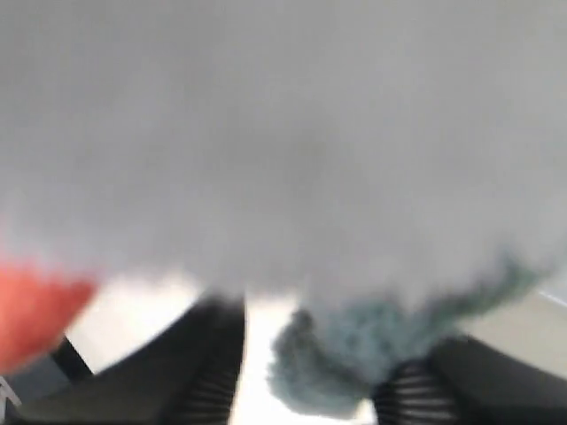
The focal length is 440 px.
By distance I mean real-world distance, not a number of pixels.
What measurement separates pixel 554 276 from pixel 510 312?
21mm

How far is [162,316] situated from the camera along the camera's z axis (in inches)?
11.05

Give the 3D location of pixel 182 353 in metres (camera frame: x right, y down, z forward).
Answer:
(-0.017, 0.027, 0.074)

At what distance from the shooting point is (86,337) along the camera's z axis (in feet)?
1.102

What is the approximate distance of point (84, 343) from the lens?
1.107 feet

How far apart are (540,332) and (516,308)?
11mm

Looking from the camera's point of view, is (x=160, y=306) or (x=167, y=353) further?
(x=160, y=306)

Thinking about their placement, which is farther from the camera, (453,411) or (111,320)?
(111,320)

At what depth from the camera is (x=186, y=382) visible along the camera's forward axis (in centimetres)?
6.4

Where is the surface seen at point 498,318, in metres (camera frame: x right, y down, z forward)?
(0.083, 0.047, 0.168)

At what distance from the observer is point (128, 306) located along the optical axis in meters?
0.301

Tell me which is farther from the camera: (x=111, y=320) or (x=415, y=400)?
(x=111, y=320)

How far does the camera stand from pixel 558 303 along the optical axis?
0.513 ft

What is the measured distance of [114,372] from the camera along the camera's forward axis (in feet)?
0.224

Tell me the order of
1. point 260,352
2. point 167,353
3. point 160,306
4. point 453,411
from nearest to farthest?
point 453,411 → point 167,353 → point 260,352 → point 160,306

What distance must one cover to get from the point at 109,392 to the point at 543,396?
5.7 centimetres

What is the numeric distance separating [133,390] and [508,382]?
5.2cm

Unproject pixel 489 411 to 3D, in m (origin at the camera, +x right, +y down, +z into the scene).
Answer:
(0.024, 0.025, 0.051)

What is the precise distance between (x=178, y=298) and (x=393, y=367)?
0.214m

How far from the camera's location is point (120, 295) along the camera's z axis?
30.6 centimetres

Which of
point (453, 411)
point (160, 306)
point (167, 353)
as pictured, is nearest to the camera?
point (453, 411)

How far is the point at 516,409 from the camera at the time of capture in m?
0.051
